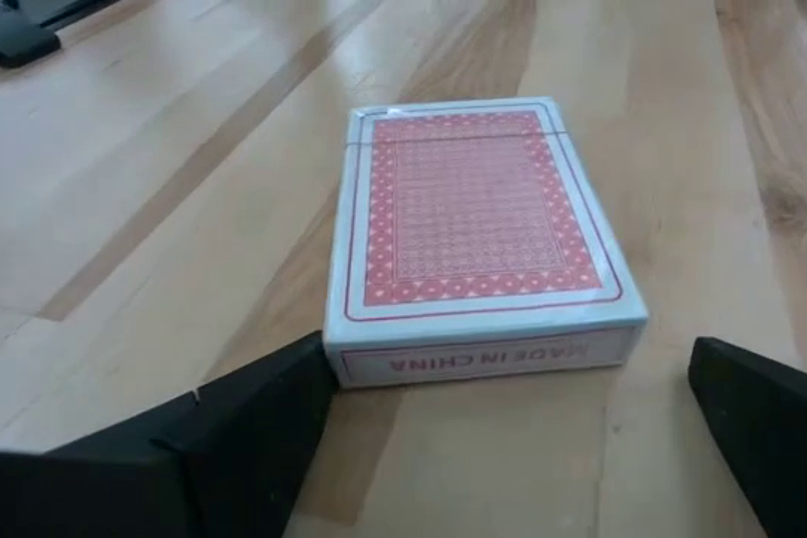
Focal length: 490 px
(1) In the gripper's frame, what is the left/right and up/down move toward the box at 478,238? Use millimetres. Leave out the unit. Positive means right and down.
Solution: (-9, -23)
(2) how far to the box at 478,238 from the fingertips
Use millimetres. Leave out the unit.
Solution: 28
